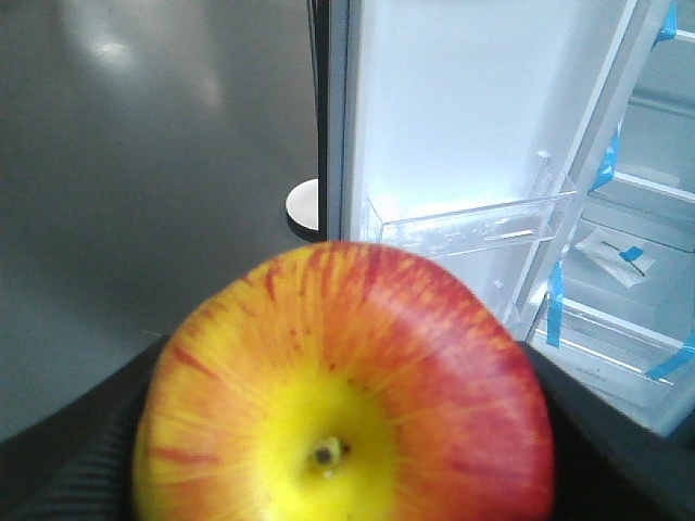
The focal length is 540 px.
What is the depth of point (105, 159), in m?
2.02
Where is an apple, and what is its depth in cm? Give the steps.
Position in the image: (345, 385)
Edge pixels: (152, 380), (535, 380)
Size in pixels = 535 − 152 = 383 px
Physical size ≈ 6.2 cm
Distance = focal length × physical size ÷ size in pixels = 540 × 6.2 ÷ 383 = 8.7 cm
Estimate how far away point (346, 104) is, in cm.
59.6
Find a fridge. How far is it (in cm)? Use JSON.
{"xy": [507, 141], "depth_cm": 71.5}
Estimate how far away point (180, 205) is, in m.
1.84
